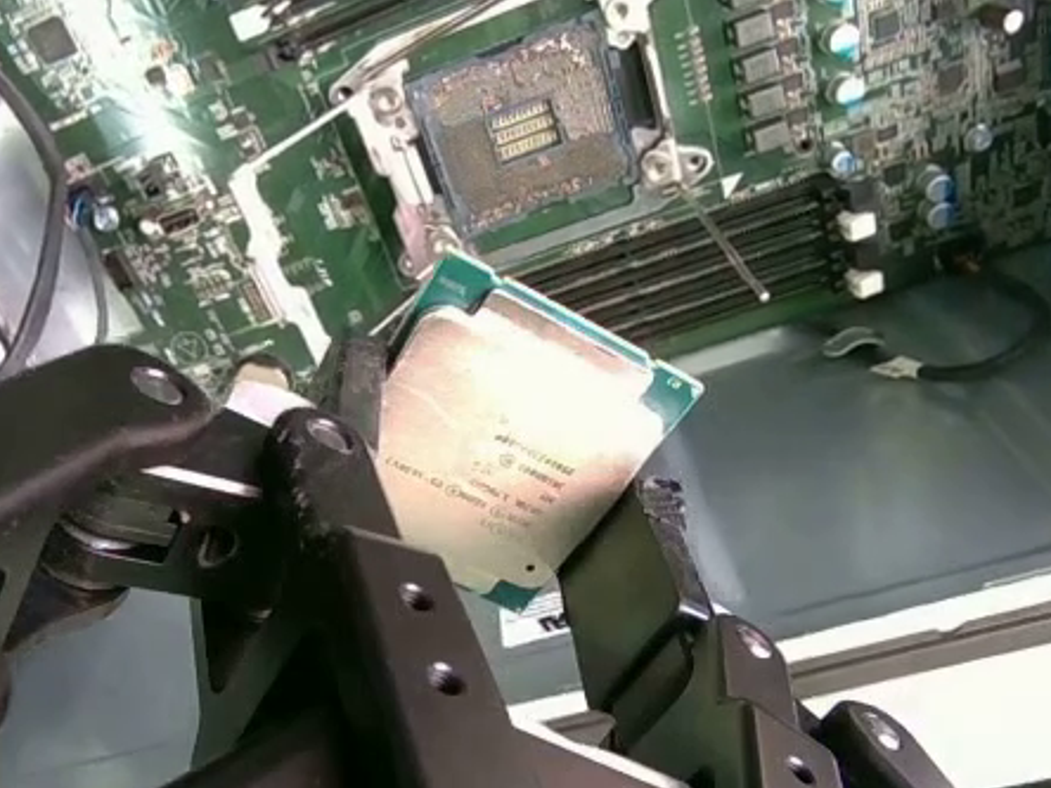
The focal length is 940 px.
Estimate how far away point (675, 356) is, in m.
0.33
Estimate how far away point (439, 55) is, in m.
0.27
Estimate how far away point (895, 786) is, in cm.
10.4
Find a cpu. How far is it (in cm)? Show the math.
Position in the image: (540, 448)
Edges: (386, 376), (614, 503)
Size in the image = √((614 − 386)² + (503 − 376)²) = 261 px
True size ≈ 4.2 cm
Distance = focal length × true size ÷ size in the image = 940 × 4.2 ÷ 261 = 15.1 cm
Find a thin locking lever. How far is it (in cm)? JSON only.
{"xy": [734, 252], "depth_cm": 30.1}
